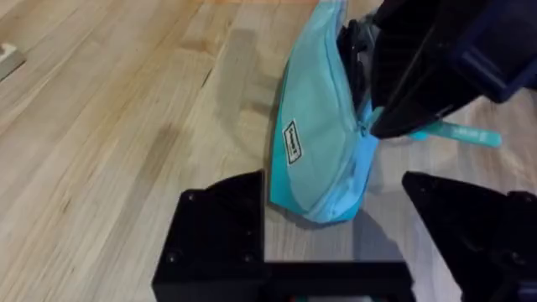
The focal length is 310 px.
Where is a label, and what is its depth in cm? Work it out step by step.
Position in the image: (293, 145)
Edge pixels: (288, 123), (295, 161)
Size in the image = sqrt((295 - 288)^2 + (161 - 123)^2) = 39 px
Real size: about 3.2 cm
Distance = focal length * real size / size in the image = 310 * 3.2 / 39 = 25.4 cm
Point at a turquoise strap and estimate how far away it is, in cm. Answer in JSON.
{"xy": [457, 132], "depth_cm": 15.5}
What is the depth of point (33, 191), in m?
0.241
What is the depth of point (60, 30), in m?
0.329
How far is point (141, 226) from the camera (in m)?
0.240
